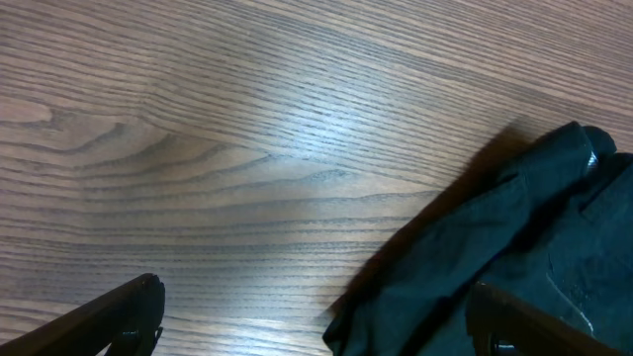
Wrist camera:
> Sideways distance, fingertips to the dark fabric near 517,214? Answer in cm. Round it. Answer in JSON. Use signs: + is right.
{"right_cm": 15}
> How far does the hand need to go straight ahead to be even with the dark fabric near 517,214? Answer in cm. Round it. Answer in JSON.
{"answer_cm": 13}
